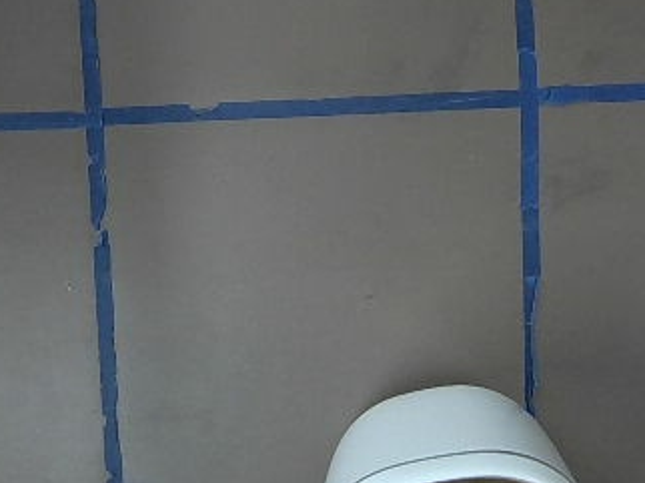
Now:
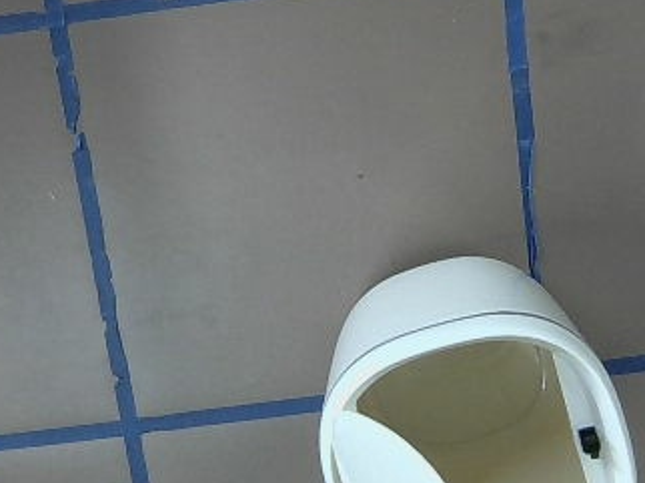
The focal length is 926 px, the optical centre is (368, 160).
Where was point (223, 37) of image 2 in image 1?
[251, 151]
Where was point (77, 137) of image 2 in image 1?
[100, 233]
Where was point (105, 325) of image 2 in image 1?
[104, 420]
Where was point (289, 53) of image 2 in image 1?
[312, 172]
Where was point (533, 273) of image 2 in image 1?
[529, 407]
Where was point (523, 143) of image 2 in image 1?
[529, 279]
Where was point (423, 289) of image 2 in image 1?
[422, 417]
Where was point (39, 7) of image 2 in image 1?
[78, 107]
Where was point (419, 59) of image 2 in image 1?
[436, 190]
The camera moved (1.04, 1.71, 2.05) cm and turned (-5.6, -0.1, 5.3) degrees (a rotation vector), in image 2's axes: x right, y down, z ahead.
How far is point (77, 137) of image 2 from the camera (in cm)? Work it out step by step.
Match in image 1: (100, 233)
Lens distortion: small
Corrected for the turn = (100, 233) rotated by (5.6, 0.1, -5.3) degrees = (107, 167)
Disparity in x = 107 - 77 = 30 px
Pixels from centre = 107 - 368 = -261 px
Depth = (focal length * move right - pixels from centre * move ahead) / disparity = (926 * 1.04 - (-261) * 2.05) / 30 = (963.04 - (-535.05)) / 30 = 1498.09 / 30 = 49.9 cm
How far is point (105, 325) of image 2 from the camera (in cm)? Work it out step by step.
Match in image 1: (104, 420)
Lens distortion: small
Corrected for the turn = (104, 420) rotated by (5.6, 0.1, -5.3) degrees = (132, 347)
Disparity in x = 132 - 105 = 27 px
Pixels from centre = 132 - 368 = -236 px
Depth = (focal length * move right - pixels from centre * move ahead) / disparity = (926 * 1.04 - (-236) * 2.05) / 27 = (963.04 - (-483.8)) / 27 = 1446.84 / 27 = 53.6 cm
